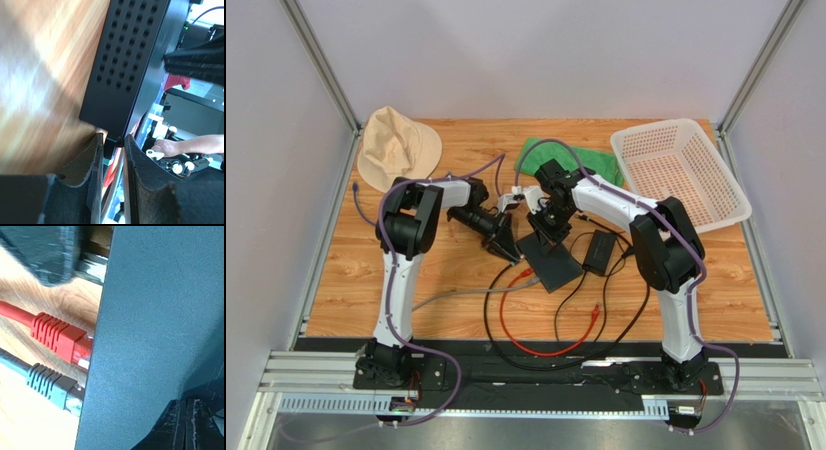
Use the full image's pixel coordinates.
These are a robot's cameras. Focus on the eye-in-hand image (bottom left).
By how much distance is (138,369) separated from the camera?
5.86 inches

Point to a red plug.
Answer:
[60, 335]

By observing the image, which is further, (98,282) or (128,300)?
(98,282)

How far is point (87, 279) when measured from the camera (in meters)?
0.160

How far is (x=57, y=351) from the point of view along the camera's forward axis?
0.597 feet

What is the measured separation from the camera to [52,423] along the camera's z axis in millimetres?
239

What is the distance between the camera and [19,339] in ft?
0.706

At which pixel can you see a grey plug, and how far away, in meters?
(51, 383), 0.194 meters

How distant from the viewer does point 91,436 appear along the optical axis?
0.600 feet

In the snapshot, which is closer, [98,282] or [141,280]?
[141,280]

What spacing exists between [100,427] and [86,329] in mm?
43

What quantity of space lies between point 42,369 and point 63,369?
0.047 feet

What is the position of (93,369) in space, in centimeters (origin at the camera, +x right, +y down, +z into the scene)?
(-0.6, 1.2, 16.0)

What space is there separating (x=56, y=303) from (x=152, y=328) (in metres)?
0.066

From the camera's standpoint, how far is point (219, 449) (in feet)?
0.304

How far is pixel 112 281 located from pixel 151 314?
1.6 cm

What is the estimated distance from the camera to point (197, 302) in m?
0.123

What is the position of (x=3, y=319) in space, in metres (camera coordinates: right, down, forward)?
(-0.051, -0.009, 0.214)

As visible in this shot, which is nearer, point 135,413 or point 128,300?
point 128,300
